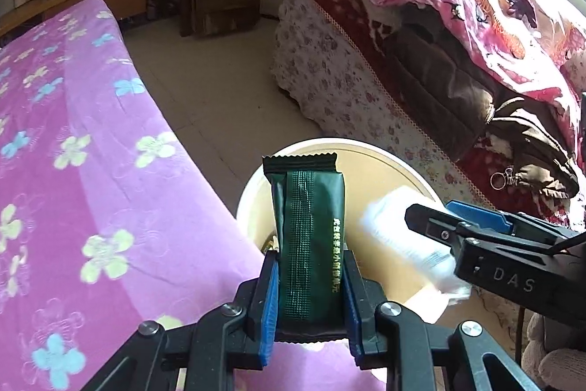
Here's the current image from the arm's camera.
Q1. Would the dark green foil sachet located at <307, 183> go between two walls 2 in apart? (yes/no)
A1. Yes.

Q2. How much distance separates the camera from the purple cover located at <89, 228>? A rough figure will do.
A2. 5 in.

